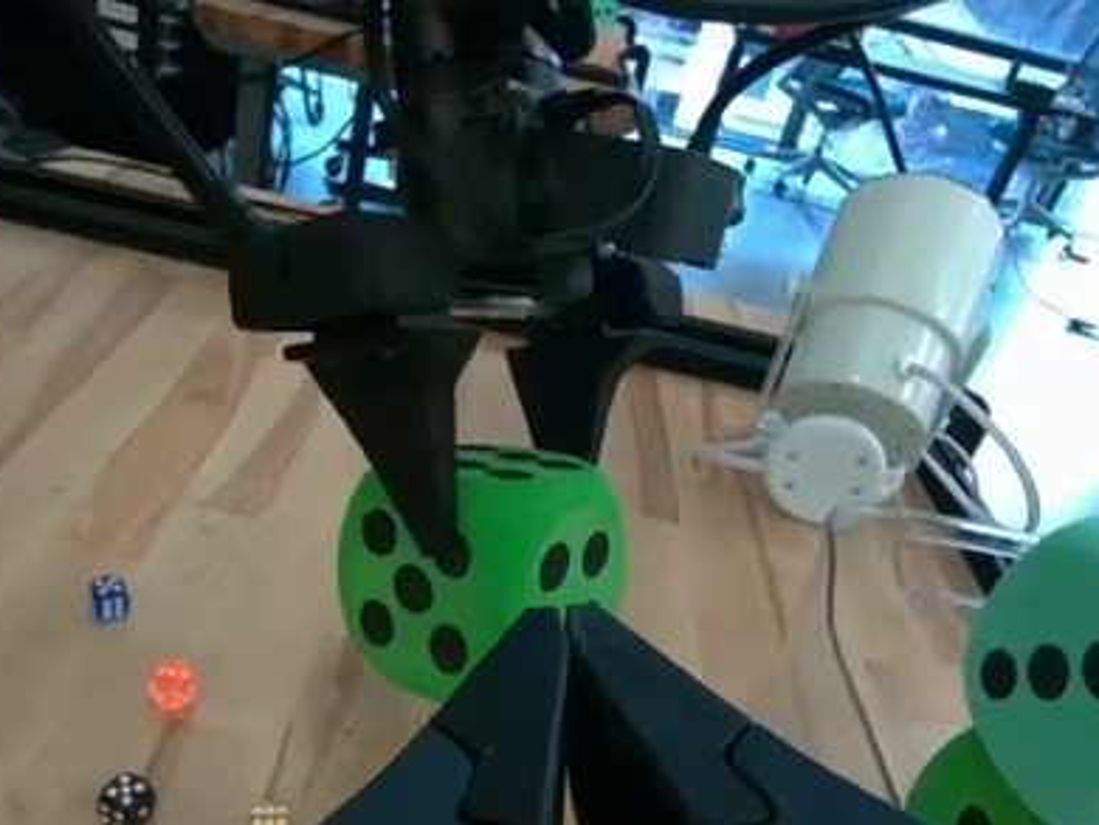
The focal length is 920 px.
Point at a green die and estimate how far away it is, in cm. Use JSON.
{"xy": [426, 618], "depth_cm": 30.6}
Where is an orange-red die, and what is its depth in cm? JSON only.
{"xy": [170, 679], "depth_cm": 34.7}
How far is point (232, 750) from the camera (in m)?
0.343
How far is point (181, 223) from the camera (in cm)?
69.8
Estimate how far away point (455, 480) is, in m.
0.287
